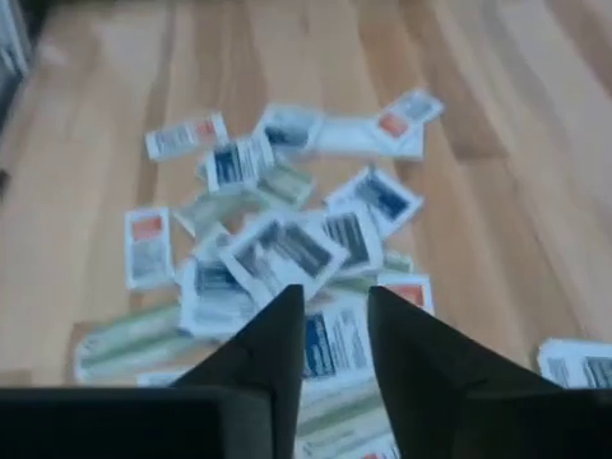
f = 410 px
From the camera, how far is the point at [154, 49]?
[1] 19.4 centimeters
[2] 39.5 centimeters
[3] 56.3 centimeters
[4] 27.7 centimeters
2
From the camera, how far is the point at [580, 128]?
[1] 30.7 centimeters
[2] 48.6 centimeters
1
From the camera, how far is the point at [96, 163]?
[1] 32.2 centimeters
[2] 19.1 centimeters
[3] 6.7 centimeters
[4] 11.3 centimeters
1
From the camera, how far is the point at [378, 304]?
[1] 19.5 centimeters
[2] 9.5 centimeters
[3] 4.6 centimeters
2
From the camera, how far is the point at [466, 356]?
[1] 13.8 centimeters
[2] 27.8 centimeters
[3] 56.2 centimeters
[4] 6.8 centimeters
4
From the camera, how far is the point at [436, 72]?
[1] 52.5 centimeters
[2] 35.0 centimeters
2
